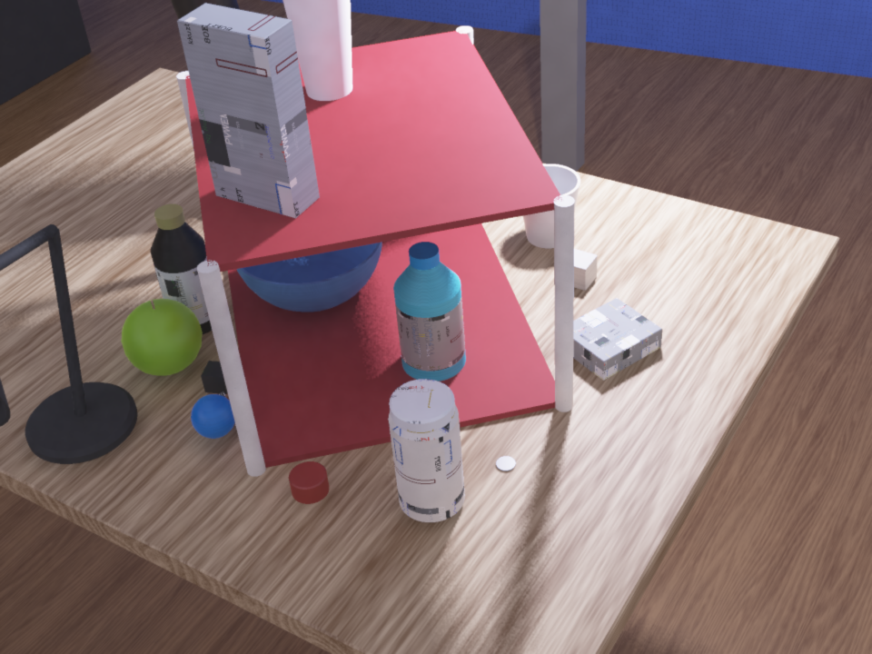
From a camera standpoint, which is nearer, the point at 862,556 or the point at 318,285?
the point at 318,285

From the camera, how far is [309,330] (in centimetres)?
127.5

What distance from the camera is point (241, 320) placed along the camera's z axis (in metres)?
1.298

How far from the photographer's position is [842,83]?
3.261 m

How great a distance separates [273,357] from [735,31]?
252.0cm

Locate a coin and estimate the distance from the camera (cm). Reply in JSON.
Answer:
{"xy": [505, 463], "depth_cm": 110.6}

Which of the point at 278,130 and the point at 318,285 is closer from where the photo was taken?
the point at 278,130

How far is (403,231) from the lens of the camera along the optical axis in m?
0.992

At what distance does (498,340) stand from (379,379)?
5.39 inches

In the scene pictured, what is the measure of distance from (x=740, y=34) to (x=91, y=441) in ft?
8.874

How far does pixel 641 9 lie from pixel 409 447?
8.963 ft

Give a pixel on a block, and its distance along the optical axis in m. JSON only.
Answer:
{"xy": [213, 378], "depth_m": 1.202}

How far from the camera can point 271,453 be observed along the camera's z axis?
113.0 centimetres

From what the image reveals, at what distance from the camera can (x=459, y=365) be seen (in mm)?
1199

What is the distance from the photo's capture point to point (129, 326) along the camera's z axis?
1.205m

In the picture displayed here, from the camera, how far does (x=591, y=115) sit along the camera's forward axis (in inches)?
126.62

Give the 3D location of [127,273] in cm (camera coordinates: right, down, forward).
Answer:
(-37.2, -6.4, 139.6)

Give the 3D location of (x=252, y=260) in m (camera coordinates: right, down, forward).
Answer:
(-0.155, -0.056, 0.976)

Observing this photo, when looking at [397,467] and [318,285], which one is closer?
[397,467]
